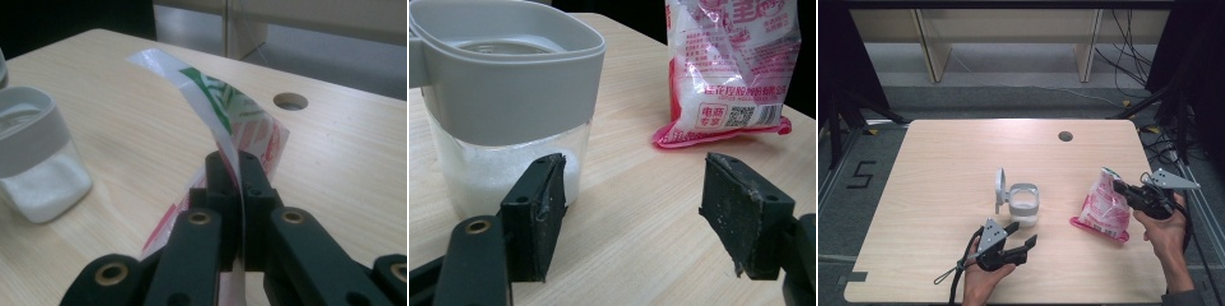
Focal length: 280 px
nearer of the spot at column 404, row 159 and the spot at column 233, row 151 = The spot at column 233, row 151
camera-to-spot at column 300, row 58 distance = 202.3 cm
straight-line distance the spot at column 18, row 214 to the spot at column 233, row 151 = 27.5 cm
